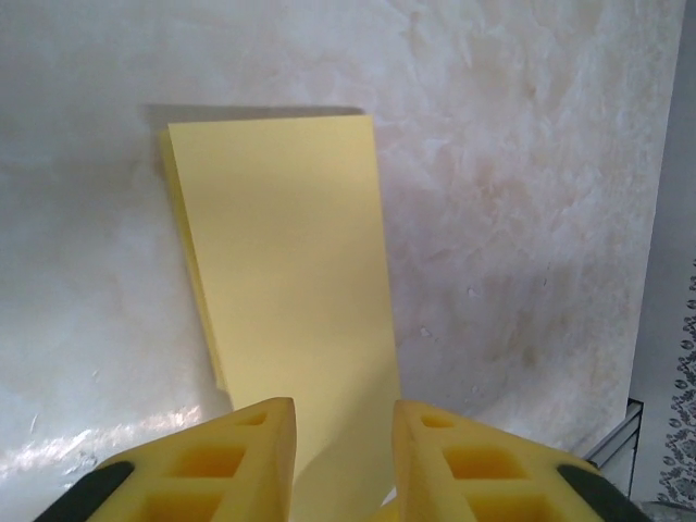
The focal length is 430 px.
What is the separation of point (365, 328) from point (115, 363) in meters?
0.112

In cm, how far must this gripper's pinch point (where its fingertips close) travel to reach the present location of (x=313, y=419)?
10.6

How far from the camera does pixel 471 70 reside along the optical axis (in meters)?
0.255

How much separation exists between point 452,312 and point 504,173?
0.341 feet

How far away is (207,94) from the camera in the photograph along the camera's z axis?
15.2 cm

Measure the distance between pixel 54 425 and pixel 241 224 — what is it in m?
0.089

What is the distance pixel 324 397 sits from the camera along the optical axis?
0.646 ft

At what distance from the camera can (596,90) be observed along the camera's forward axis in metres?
0.384

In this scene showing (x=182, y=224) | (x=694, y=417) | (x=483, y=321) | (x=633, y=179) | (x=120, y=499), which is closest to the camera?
(x=120, y=499)

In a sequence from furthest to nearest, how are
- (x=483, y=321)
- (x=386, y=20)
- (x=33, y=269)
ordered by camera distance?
(x=483, y=321) > (x=386, y=20) > (x=33, y=269)

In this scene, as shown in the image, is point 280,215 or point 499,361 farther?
point 499,361

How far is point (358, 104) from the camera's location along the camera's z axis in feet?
0.655

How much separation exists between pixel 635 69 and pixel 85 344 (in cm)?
55.1

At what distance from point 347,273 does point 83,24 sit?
132 millimetres

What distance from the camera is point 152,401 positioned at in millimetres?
153

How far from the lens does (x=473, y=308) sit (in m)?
0.290

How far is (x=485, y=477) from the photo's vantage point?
74mm

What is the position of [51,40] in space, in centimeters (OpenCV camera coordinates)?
(-8.3, -6.4, 12.1)

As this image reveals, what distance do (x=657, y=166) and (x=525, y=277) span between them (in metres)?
0.363

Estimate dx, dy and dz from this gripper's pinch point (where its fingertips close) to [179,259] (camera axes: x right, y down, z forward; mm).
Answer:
(-59, -36, 60)

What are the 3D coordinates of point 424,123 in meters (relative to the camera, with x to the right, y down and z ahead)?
(0.046, -0.077, 0.232)

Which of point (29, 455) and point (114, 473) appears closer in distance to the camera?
point (114, 473)

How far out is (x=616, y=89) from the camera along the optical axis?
0.416m

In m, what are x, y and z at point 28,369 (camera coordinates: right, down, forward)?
(-0.094, 0.031, 0.127)

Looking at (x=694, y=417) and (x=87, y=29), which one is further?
(x=694, y=417)

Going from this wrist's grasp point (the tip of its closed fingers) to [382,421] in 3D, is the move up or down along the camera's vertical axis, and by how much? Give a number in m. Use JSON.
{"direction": "down", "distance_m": 0.049}

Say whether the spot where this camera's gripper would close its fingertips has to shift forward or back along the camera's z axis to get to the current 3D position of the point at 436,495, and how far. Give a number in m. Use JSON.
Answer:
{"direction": "back", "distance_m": 0.035}
